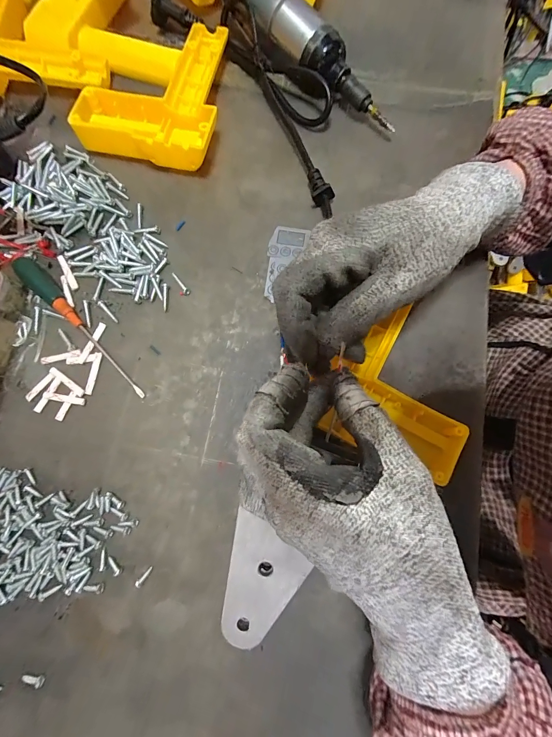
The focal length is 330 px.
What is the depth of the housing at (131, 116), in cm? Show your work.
Endpoints: (68, 115), (216, 115)
True size ≈ 13.2 cm
Size in pixels = 216 − 68 = 148 px
Distance = focal length × true size / size in pixels = 330 × 13.2 / 148 = 29.4 cm
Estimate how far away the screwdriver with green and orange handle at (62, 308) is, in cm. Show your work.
Endpoints: (12, 261), (145, 395)
True size ≈ 14.6 cm
Size in pixels = √((145 − 12)² + (395 − 261)²) = 189 px
Distance = focal length × true size / size in pixels = 330 × 14.6 / 189 = 25.5 cm
